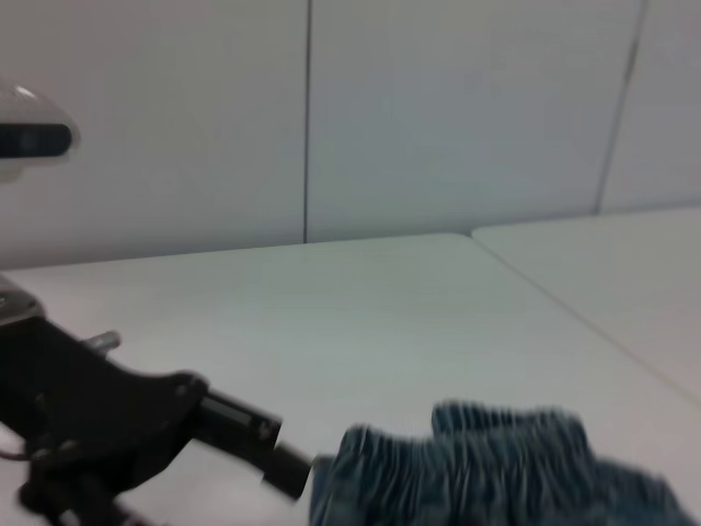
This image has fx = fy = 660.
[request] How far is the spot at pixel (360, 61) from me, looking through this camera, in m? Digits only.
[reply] 0.653
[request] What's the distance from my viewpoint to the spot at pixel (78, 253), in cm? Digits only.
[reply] 66.0
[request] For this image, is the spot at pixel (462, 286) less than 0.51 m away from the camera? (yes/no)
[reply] No.
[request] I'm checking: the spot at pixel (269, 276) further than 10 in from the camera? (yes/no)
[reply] Yes.
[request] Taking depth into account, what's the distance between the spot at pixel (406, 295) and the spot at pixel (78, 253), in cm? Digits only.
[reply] 32.7
